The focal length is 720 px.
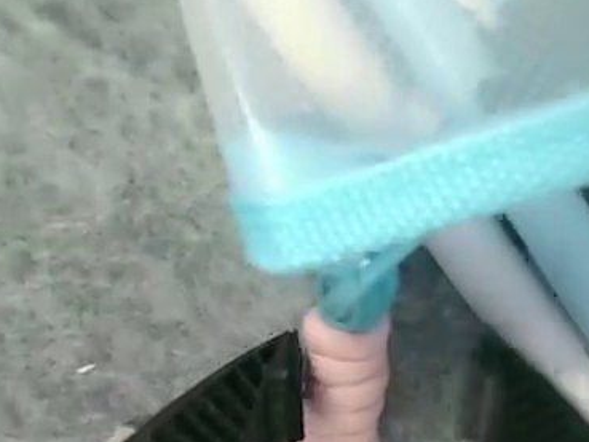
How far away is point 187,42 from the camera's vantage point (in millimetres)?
117

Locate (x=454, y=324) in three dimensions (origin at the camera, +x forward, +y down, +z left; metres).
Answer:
(0.127, 0.019, -0.029)

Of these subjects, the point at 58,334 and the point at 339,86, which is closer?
the point at 339,86

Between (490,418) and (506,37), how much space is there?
0.059 m

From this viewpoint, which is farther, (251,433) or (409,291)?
(409,291)

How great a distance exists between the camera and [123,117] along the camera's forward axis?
12.1 cm

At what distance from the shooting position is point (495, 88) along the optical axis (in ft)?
0.364

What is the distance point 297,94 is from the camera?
112 millimetres

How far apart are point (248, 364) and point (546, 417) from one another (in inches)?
1.86

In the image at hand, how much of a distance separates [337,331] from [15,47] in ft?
0.222

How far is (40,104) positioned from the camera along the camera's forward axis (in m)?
0.122

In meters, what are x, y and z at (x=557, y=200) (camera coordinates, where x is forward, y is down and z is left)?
(0.110, -0.003, -0.041)

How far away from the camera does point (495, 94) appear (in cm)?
11.1

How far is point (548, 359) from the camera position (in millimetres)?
120

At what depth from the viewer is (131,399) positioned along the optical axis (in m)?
0.136

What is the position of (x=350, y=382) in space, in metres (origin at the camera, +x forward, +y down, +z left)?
(0.114, 0.026, -0.009)

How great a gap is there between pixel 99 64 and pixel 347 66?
0.040 metres

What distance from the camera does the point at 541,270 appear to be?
118 mm

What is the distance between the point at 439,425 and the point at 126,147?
75 millimetres
